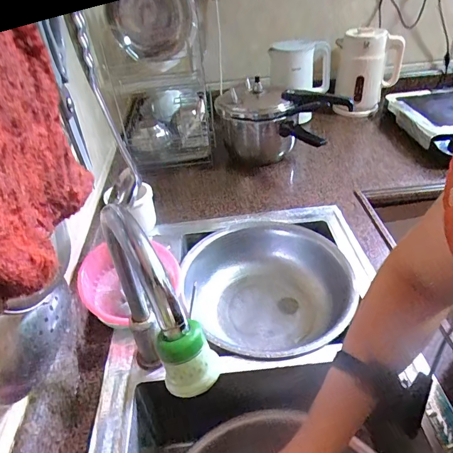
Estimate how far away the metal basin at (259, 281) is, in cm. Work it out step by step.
Edges: (181, 291), (357, 291)
Actual size ~ 37.5 cm
Size in the image = 357 - 181 = 176 px
Focal length ~ 370 px
Distance from the camera = focal length * actual size / size in the image = 370 * 37.5 / 176 = 78.8 cm
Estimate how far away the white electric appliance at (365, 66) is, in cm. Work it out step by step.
Edges: (368, 27), (368, 116)
Actual size ~ 31.8 cm
Size in the image = 116 - 27 = 89 px
Distance from the camera = focal length * actual size / size in the image = 370 * 31.8 / 89 = 132.2 cm
